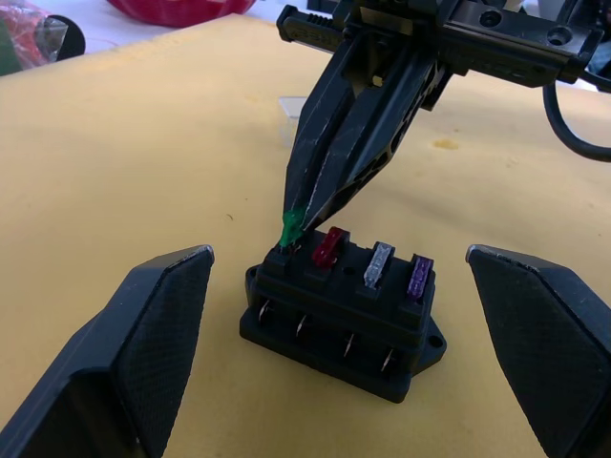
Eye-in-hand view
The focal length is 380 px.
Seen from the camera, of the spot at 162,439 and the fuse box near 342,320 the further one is the fuse box near 342,320.
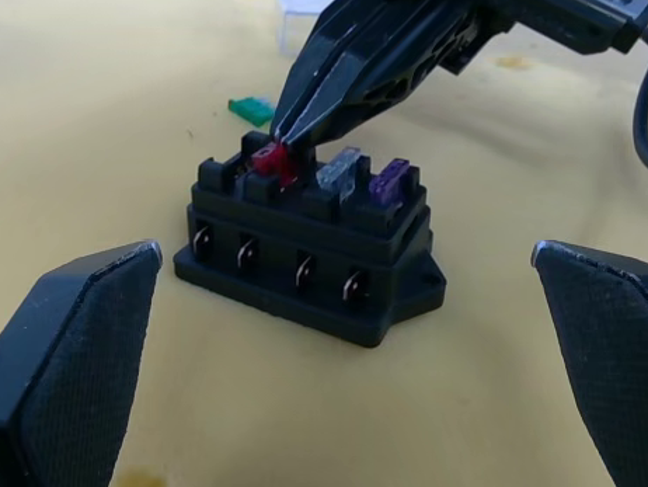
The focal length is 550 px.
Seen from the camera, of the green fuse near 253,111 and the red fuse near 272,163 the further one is the green fuse.
